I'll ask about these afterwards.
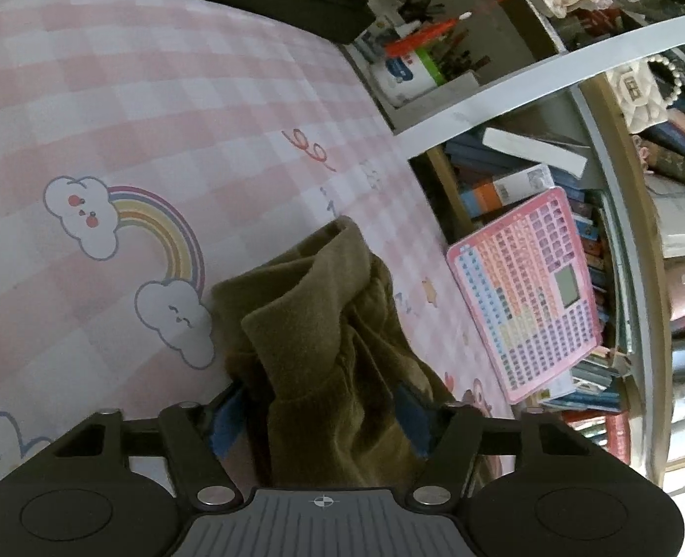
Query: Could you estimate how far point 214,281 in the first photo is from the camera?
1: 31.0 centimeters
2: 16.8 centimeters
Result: 2
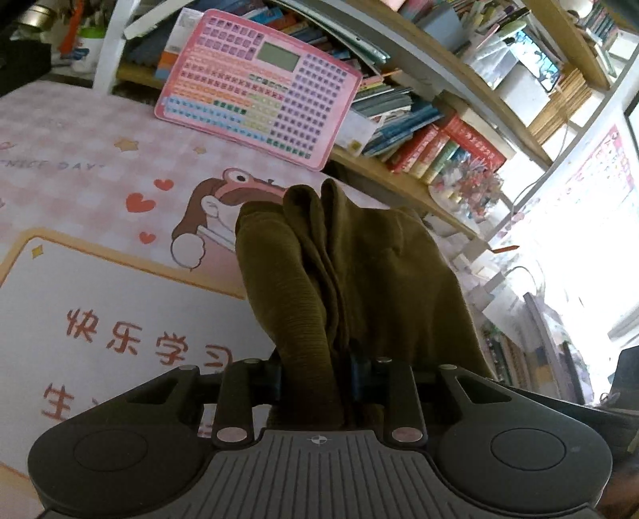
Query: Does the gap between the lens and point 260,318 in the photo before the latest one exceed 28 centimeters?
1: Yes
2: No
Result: 2
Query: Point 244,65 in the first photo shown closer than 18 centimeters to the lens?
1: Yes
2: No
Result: 2
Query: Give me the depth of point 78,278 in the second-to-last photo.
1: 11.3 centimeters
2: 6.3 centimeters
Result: 1
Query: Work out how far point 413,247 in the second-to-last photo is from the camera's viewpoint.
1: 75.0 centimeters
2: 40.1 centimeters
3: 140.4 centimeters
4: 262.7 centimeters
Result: 2
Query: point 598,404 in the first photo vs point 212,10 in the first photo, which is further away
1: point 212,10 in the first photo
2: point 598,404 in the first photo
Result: 2
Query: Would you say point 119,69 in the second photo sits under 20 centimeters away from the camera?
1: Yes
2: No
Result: 2
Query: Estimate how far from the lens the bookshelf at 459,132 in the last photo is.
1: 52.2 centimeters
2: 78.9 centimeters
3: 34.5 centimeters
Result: 1
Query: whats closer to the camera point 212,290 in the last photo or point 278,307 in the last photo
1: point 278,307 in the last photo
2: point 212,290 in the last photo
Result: 1
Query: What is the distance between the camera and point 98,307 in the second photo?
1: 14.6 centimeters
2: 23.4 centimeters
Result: 1
